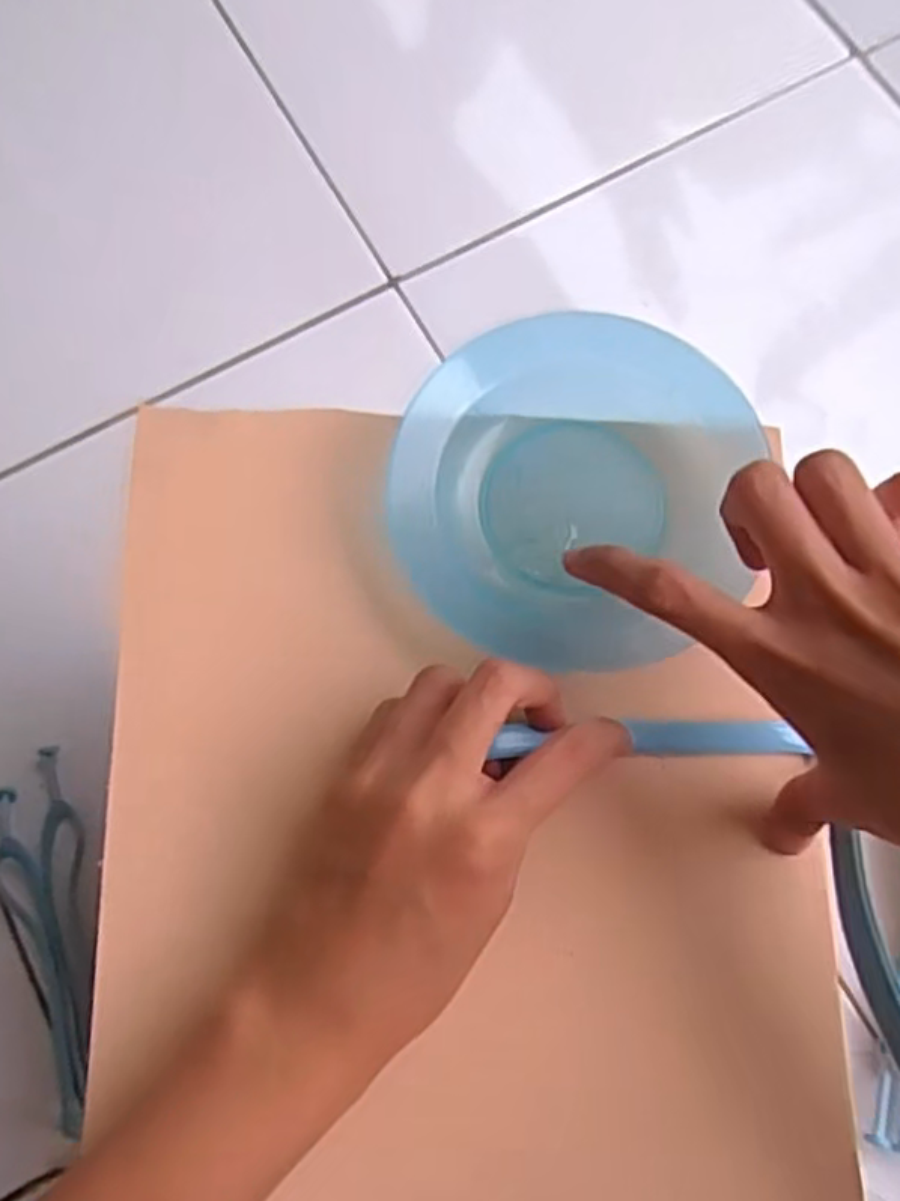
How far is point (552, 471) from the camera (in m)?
0.321
